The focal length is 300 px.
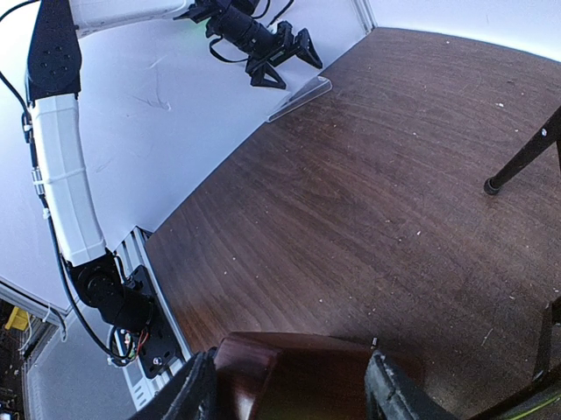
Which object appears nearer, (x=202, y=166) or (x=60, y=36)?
(x=60, y=36)

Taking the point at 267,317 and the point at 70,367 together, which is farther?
the point at 70,367

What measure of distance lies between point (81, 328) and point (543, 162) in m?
0.796

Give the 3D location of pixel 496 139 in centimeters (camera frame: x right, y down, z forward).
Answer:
(26.6, -8.6, 30.2)

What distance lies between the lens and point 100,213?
505 millimetres

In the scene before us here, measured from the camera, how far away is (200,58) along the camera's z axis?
480mm

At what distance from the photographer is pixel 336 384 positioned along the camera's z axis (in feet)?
0.342

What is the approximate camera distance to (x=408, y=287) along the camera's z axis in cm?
26.8

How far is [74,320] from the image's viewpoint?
0.492 m

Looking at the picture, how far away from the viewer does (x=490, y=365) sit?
0.619ft

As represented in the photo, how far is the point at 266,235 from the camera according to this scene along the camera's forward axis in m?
0.392

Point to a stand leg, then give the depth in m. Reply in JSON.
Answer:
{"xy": [526, 157], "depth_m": 0.170}

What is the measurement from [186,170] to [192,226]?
0.146 m

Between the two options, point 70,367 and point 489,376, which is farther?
point 70,367

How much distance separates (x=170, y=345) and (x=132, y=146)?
0.350 metres

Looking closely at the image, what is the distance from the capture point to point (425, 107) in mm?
387

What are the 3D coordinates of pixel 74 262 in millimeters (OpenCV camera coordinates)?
(-244, 64, 281)

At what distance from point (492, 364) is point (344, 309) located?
15.8 centimetres
